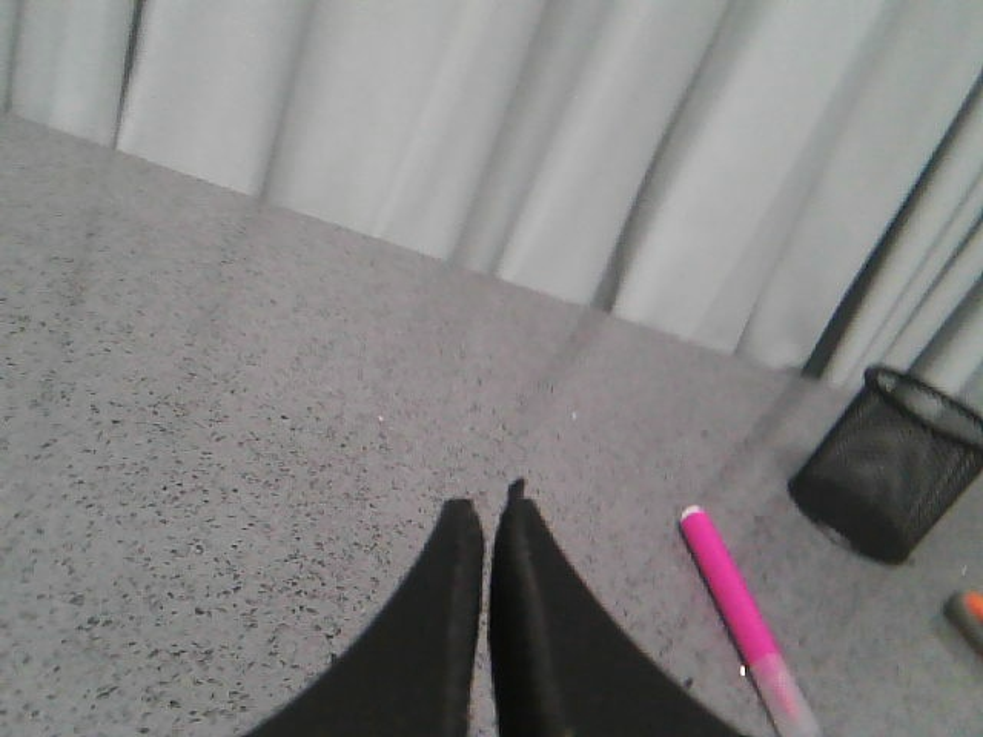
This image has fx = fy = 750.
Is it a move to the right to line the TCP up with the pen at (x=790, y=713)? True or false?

true

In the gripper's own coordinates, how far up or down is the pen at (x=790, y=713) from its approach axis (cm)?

down 18.0cm

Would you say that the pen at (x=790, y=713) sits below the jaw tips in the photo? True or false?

true

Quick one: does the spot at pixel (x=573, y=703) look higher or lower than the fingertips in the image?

lower

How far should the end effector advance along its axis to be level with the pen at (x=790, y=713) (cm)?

13.8cm

